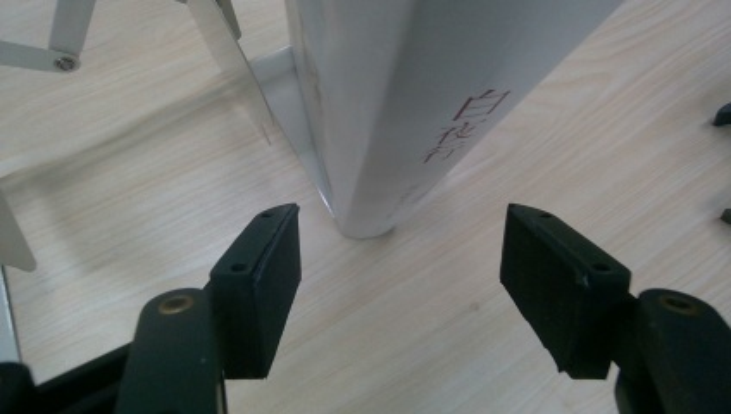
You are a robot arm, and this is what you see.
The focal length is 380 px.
<question>Which is the closer of the two, the surface at column 678, row 316 or the surface at column 440, row 306?</question>
<answer>That would be the surface at column 678, row 316.</answer>
<question>What's the range from the camera to the surface at column 49, row 368?</question>
<answer>The camera is 0.205 metres from the surface at column 49, row 368.</answer>
<question>How far does the surface at column 171, row 94 sit from the surface at column 497, row 325?</question>
<answer>That's roughly 0.265 metres.</answer>
